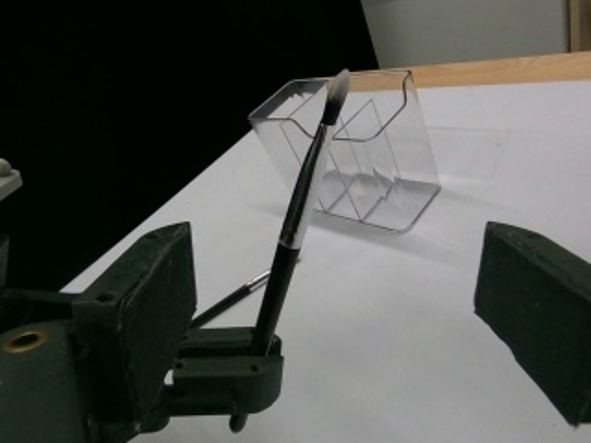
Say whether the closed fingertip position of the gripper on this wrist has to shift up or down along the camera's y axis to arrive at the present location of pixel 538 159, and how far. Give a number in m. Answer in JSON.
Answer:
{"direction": "up", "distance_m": 0.053}

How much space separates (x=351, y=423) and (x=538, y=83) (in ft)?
1.133

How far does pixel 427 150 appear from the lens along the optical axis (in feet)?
0.972

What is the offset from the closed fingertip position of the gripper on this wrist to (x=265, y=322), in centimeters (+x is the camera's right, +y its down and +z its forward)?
(-2.1, 3.0, 3.4)

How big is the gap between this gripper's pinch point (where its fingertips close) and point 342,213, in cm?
23.1

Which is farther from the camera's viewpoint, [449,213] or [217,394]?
[449,213]

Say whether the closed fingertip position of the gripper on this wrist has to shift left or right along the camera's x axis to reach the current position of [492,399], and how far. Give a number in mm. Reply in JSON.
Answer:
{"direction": "right", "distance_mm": 86}

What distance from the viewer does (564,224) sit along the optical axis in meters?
0.248

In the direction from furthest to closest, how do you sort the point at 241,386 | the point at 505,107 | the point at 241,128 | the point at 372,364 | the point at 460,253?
the point at 241,128
the point at 505,107
the point at 460,253
the point at 372,364
the point at 241,386

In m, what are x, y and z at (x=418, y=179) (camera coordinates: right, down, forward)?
(0.092, -0.031, 0.298)

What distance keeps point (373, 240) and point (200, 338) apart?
0.602ft

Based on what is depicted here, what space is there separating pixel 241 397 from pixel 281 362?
0.019 meters

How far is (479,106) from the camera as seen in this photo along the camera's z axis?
0.386 meters

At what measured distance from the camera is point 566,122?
1.035 feet

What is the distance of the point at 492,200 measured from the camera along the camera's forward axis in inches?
11.38

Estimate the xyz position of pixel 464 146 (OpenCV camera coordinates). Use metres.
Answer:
(0.147, -0.065, 0.347)

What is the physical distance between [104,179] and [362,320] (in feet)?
2.791

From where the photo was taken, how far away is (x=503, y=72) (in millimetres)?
450

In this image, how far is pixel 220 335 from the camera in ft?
0.525

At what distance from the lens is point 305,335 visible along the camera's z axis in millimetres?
272

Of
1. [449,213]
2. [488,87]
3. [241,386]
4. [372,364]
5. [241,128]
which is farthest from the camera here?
[241,128]

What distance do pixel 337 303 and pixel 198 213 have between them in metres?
0.245

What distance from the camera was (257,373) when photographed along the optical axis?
5.52 inches

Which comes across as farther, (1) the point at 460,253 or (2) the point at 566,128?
(2) the point at 566,128

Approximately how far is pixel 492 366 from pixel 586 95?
26.1 centimetres

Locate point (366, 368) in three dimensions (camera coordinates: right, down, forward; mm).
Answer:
(42, 86, 234)

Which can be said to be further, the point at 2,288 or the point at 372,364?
the point at 372,364
